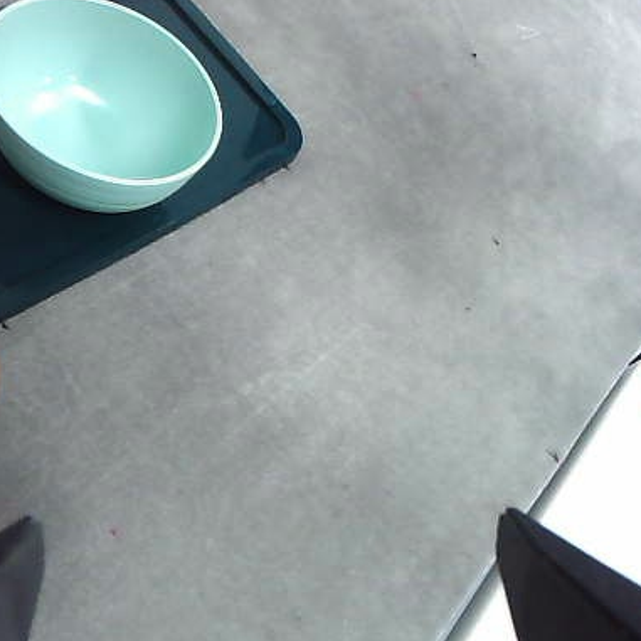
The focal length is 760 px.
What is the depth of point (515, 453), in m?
0.461
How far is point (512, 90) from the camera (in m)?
0.645
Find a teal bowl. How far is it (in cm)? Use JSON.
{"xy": [101, 106], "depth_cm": 43.5}
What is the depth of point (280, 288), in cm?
44.4
